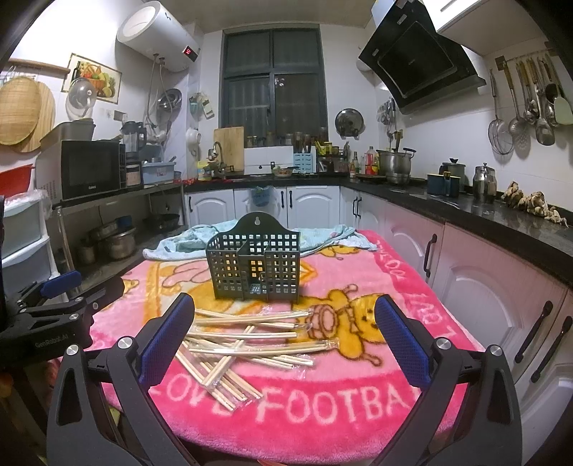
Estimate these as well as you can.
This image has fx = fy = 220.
How far is point x=429, y=152 beyond point x=410, y=196 as seen from the camera? (Unit: millimetres) No need to be exact. Answer in JSON.
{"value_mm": 562}
Does point x=149, y=340 fall at a range of less than 30mm from the camera? Answer in JSON.
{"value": false}
Please tell me the depth of point x=177, y=218 as seen from the camera. (Unit: millimetres) No need to be exact. Answer in JSON.
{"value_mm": 1559}
Tell me the distance from the viewpoint to point x=175, y=93. (Unit: millimetres) No need to be exact. Answer in JSON.
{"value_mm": 1537}
What distance separates point x=433, y=88 from the camera? (Unit: millimetres) No need to be exact. Answer in JSON.
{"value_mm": 825}
So how far away from us is point x=404, y=275 in this picture? (Unit: millimetres) No need to be exact. Answer in JSON.
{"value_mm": 468}
If you measured straight from point x=410, y=196 to point x=433, y=88 with a ruler, what would you get? (Unit: millimetres) No need to be exact. Answer in JSON.
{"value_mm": 888}
